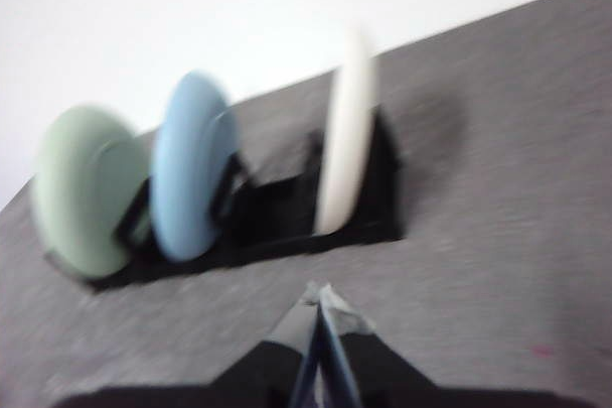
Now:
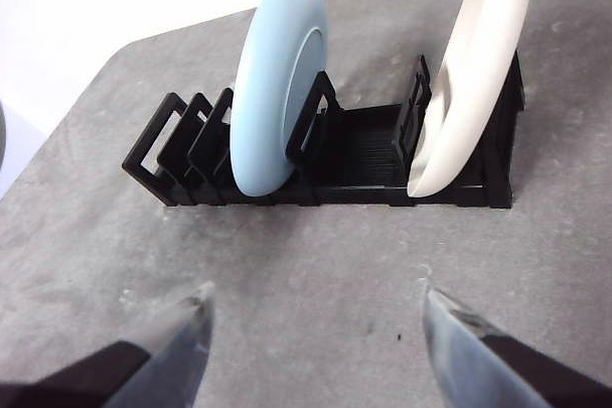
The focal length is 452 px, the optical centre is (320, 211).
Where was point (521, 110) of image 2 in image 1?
[401, 168]
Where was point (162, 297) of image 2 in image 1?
[90, 378]
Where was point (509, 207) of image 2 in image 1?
[401, 238]
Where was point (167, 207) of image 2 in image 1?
[94, 294]
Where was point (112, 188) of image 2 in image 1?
[34, 289]
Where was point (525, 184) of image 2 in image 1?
[411, 220]
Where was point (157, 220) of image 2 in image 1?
[84, 308]
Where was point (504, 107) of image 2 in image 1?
[383, 158]
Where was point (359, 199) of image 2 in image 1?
[279, 254]
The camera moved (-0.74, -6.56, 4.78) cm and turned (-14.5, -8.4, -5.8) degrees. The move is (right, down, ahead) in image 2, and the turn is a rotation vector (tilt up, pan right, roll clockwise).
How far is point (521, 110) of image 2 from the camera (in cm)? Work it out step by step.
Same point in image 1: (401, 168)
Lens distortion: small
Corrected for the turn = (401, 168) rotated by (14.5, 8.4, 5.8) degrees = (489, 56)
Disparity in y = 56 - 110 = -54 px
Pixels from centre = 56 - 211 = -155 px
Depth = (focal length * move down - pixels from centre * move ahead) / disparity = (452 * (-6.56) - (-155) * 4.78) / (-54) = (-2965.12 - (-740.9)) / (-54) = -2224.22 / (-54) = 41.2 cm
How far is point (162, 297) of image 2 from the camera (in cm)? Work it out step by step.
Same point in image 1: (90, 378)
Lens distortion: small
Corrected for the turn = (90, 378) rotated by (14.5, 8.4, 5.8) degrees = (169, 233)
Disparity in y = 233 - 297 = -64 px
Pixels from centre = 233 - 211 = 22 px
Depth = (focal length * move down - pixels from centre * move ahead) / disparity = (452 * (-6.56) - 22 * 4.78) / (-64) = (-2965.12 - 105.16) / (-64) = -3070.28 / (-64) = 48.0 cm
